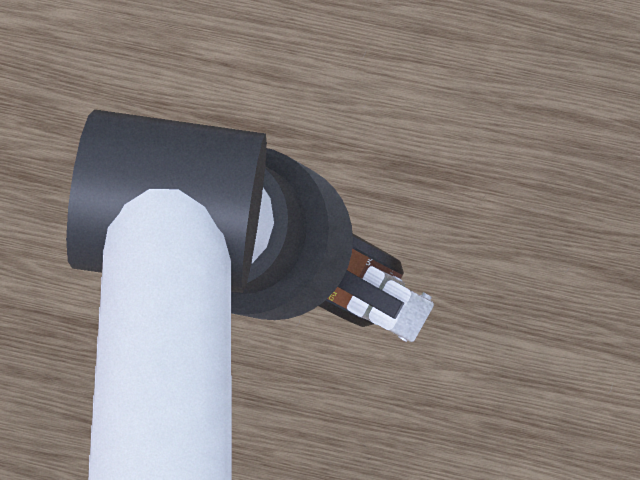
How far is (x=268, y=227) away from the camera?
0.747m

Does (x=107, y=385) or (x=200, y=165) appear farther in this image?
(x=200, y=165)

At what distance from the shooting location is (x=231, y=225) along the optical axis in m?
0.661

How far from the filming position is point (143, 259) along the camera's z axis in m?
0.637

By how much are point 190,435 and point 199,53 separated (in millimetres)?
1638

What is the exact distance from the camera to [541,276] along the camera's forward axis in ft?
6.869

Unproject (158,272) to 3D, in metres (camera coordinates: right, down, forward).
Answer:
(-0.052, 0.010, 0.632)

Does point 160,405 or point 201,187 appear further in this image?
point 201,187

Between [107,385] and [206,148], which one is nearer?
[107,385]

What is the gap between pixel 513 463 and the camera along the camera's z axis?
2.003 meters

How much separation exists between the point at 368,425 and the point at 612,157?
1.354 ft

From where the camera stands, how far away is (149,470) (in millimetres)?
570

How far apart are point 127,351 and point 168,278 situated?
0.106 feet

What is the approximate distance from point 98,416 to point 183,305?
47mm

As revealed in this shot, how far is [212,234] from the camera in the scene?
656 millimetres

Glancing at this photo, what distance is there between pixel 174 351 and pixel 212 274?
44mm

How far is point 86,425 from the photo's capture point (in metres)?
2.006

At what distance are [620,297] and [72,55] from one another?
0.655 metres

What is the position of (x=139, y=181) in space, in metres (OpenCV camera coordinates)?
(-0.060, -0.020, 0.662)

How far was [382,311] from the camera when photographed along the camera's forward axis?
2.757 feet

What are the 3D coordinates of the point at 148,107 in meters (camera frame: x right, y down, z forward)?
(-0.188, -0.145, 2.166)
